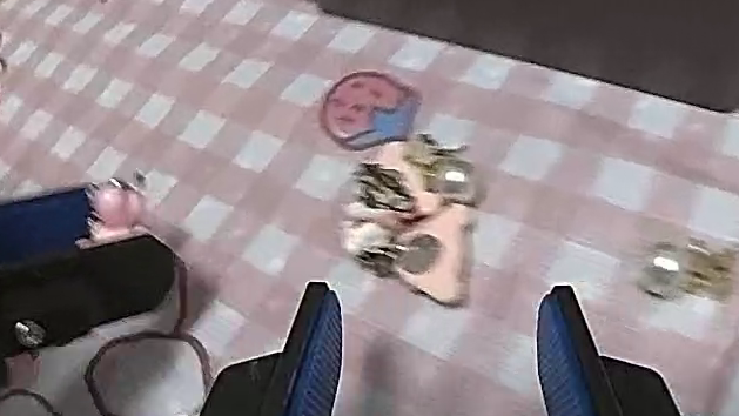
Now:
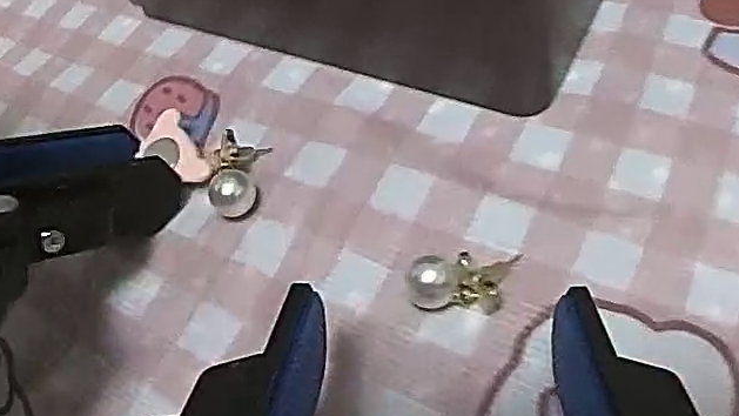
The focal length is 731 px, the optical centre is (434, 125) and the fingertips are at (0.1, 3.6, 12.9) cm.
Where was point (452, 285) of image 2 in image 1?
[686, 272]
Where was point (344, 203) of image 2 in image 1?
[562, 196]
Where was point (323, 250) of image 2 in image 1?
[546, 242]
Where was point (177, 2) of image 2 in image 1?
out of view
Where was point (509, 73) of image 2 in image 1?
[713, 71]
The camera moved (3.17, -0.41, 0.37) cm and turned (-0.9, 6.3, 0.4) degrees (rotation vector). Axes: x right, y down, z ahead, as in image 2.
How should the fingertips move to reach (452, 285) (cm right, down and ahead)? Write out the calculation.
In image 1: (686, 272)
Lens distortion: too large to triangulate
Estimated depth ≈ 14.0 cm
Right of the camera = (x - centre x) * depth / focal length = (452 - 434) * 14.0 / 731 = 0.3 cm
Down from the camera = (y - centre y) * depth / focal length = (285 - 125) * 14.0 / 731 = 3.1 cm
From the fingertips = (right, down, depth) - fingertips = (0.3, 3.1, 14.0) - (0.1, 3.6, 12.9) = (0.2, -0.5, 1.1) cm
Is that point where the fingertips would close? maybe
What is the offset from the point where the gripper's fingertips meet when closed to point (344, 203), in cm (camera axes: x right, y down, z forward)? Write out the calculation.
In image 1: (562, 196)
Lens distortion: small
Corrected for the turn = (562, 196) rotated by (0.9, -6.3, -0.4) degrees = (481, 183)
Shift in x = 481 - 344 = 137 px
Pixels from centre = 481 - 434 = 47 px
Depth = (focal length * move right - pixels from centre * move ahead) / shift = (731 * 3.17 - 47 * 0.37) / 137 = (2317.27 - 17.39) / 137 = 2299.88 / 137 = 16.8 cm
Right of the camera = (x - centre x) * depth / focal length = (344 - 434) * 16.8 / 731 = -2.1 cm
Down from the camera = (y - centre y) * depth / focal length = (203 - 125) * 16.8 / 731 = 1.8 cm
From the fingertips = (right, down, depth) - fingertips = (-2.1, 1.8, 16.8) - (0.1, 3.6, 12.9) = (-2.2, -1.8, 3.9) cm
Is that point where the fingertips would close? no
